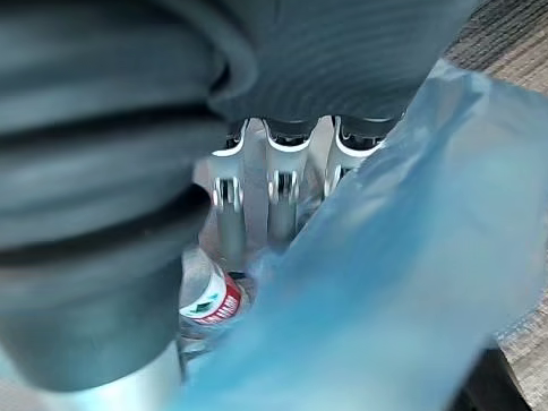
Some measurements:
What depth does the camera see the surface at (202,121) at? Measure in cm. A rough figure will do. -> Somewhere near 5 cm.
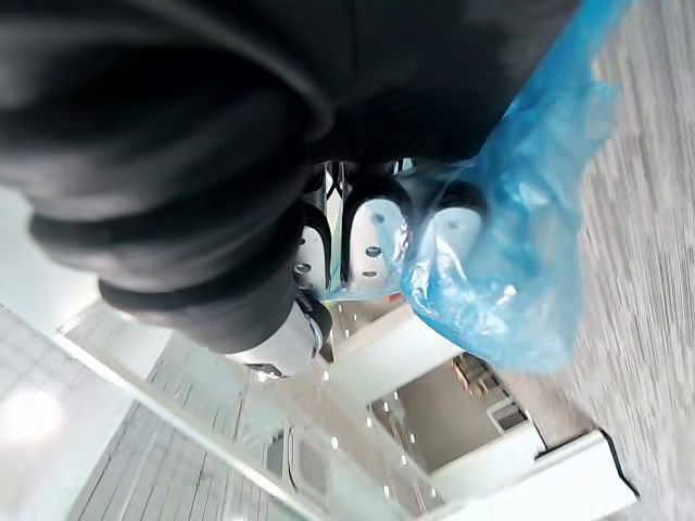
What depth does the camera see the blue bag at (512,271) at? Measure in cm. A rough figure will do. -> Somewhere near 7 cm.
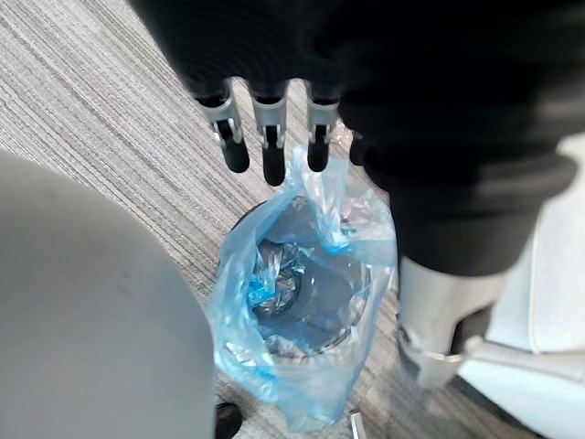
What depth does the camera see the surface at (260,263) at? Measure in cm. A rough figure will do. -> Somewhere near 56 cm.
